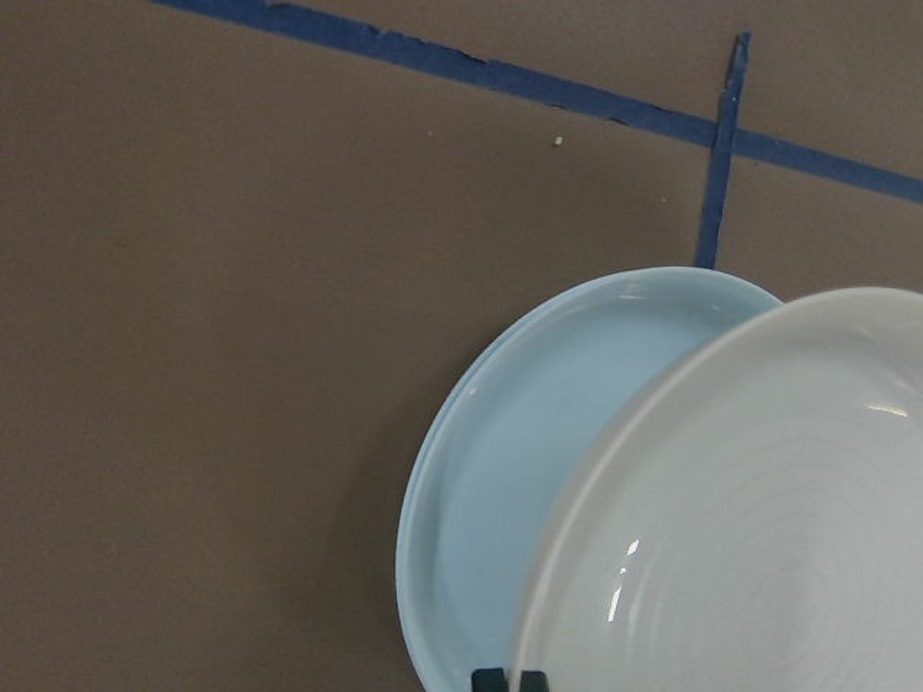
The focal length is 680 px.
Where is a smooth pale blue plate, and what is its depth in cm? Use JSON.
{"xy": [505, 477], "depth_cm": 23.6}
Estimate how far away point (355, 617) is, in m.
0.23
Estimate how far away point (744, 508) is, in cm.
17.8
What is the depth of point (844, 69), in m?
0.27
